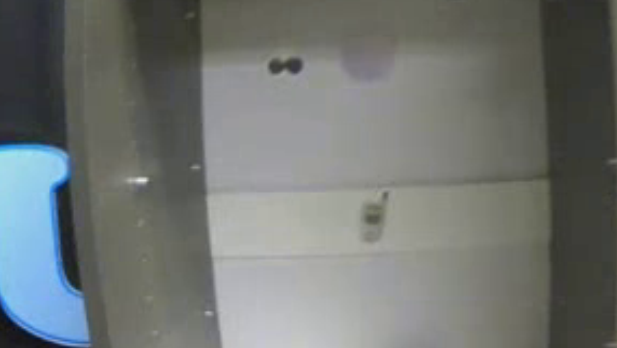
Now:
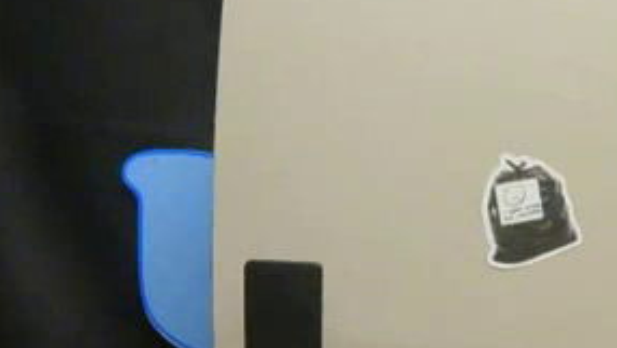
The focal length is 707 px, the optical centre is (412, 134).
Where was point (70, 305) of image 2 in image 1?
out of view
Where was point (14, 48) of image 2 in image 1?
out of view
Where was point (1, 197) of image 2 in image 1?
out of view
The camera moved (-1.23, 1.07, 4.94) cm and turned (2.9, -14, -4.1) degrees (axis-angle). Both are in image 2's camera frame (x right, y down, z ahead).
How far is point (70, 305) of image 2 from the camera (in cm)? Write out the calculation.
Same point in image 1: out of view, so can't triangulate
Depth ≈ 75.6 cm
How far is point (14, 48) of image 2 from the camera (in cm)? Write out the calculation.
Same point in image 1: out of view, so can't triangulate
Depth ≈ 80.1 cm
